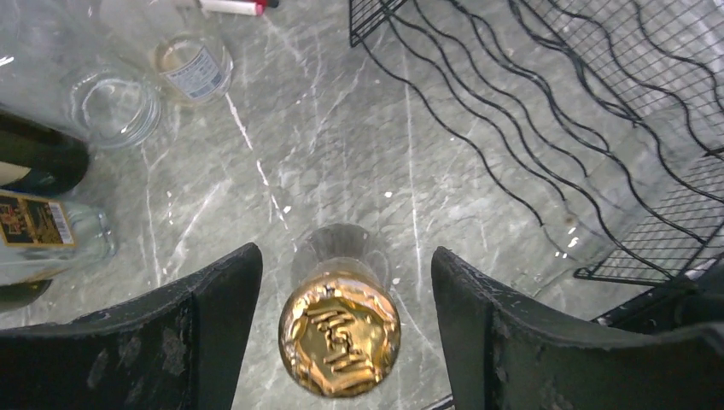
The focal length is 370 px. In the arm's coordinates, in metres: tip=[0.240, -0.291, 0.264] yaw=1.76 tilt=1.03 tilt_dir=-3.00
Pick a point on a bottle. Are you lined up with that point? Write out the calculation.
Bottle: pixel (43, 155)
Spot straight below the gripper: (337, 255)
Gap right in the picture ≈ -0.274 m
Gap up in the picture ≈ 0.087 m
Picture right, in the arm's axes = (cos(yaw), sin(yaw)) = (cos(1.76), sin(1.76)) = (-0.188, 0.982)
Picture up, in the arm's axes = (-sin(yaw), cos(yaw)) = (-0.982, -0.188)
Move = gap right × picture right + gap up × picture up = -0.274 × (-0.188, 0.982) + 0.087 × (-0.982, -0.188) = (-0.034, -0.285) m
New position = tip + move = (0.240, -0.291) + (-0.034, -0.285) = (0.206, -0.576) m
Length of the move = √((-0.034)² + (-0.285)²) = 0.287 m
Lined up (within 0.02 m)? 0.287 ≥ 0.02, so no
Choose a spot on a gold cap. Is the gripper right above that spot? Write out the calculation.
Gold cap: pixel (340, 318)
Spot straight below the gripper: (337, 255)
Gap right in the picture ≈ -0.003 m
Gap up in the picture ≈ -0.016 m
Picture right, in the arm's axes = (cos(yaw), sin(yaw)) = (cos(1.76), sin(1.76)) = (-0.188, 0.982)
Picture up, in the arm's axes = (-sin(yaw), cos(yaw)) = (-0.982, -0.188)
Move = gap right × picture right + gap up × picture up = -0.003 × (-0.188, 0.982) + (-0.016) × (-0.982, -0.188) = (0.016, 0.000) m
New position = tip + move = (0.240, -0.291) + (0.016, 0.000) = (0.256, -0.291) m
Length of the move = √(0.016² + 0.000²) = 0.016 m
Lined up (within 0.02 m)? 0.016 < 0.02, so yes
